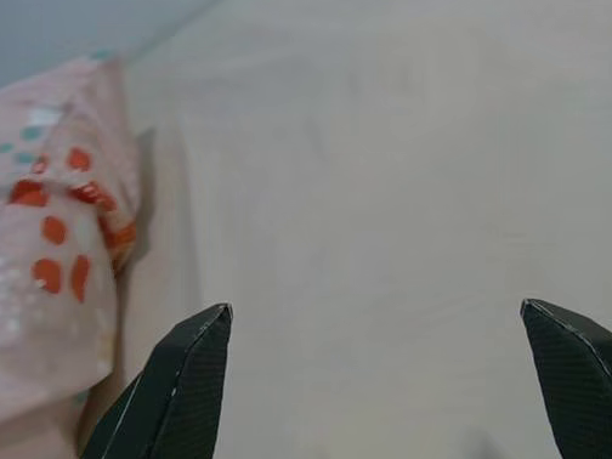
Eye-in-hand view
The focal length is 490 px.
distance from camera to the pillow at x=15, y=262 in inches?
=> 12.7
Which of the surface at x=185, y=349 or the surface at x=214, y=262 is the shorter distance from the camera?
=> surface at x=185, y=349
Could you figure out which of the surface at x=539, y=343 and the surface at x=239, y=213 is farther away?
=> surface at x=239, y=213
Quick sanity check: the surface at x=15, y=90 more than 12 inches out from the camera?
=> Yes
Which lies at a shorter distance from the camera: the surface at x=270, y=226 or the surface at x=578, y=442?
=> surface at x=578, y=442
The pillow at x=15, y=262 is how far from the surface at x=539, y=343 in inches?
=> 12.7
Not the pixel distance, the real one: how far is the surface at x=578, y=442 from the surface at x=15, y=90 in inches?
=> 19.8
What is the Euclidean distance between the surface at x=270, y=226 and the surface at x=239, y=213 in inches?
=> 1.6
